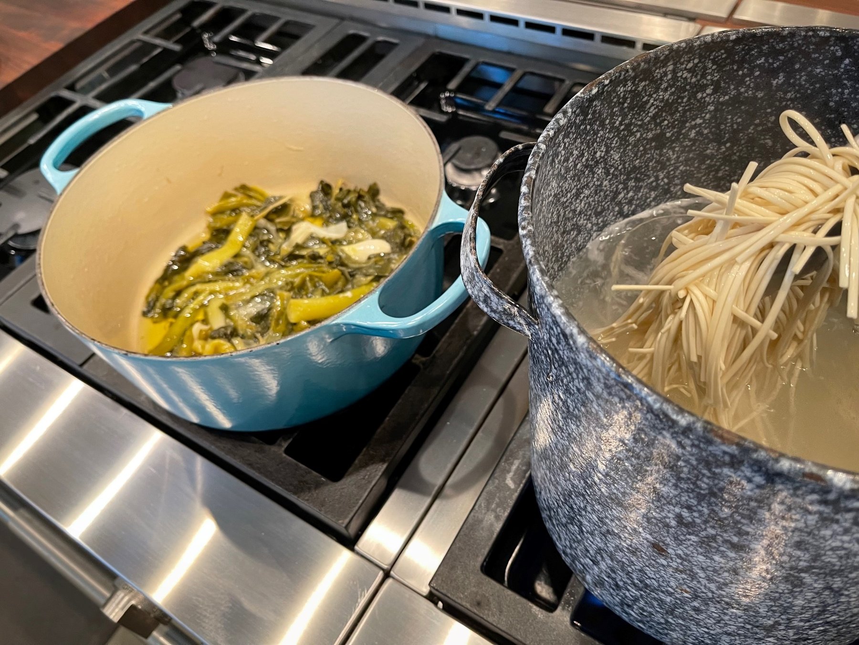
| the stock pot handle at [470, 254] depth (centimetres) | 40.0 |
